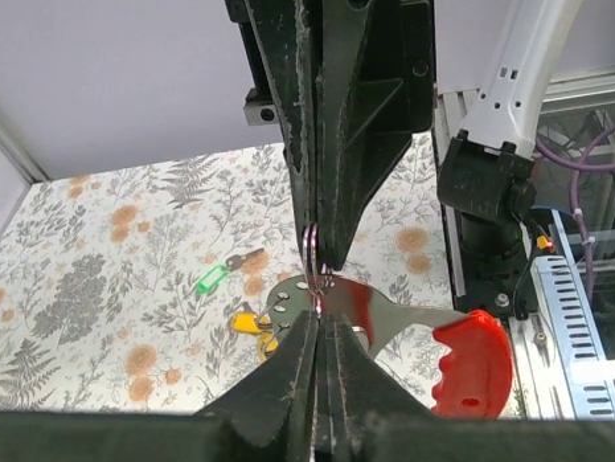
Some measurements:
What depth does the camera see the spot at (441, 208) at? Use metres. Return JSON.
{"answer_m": 0.655}
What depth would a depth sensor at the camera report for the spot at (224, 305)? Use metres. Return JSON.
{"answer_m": 0.632}
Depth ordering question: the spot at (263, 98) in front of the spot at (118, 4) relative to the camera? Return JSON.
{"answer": true}
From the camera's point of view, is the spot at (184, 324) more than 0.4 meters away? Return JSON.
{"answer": true}
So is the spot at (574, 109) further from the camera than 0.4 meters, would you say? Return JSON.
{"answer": true}
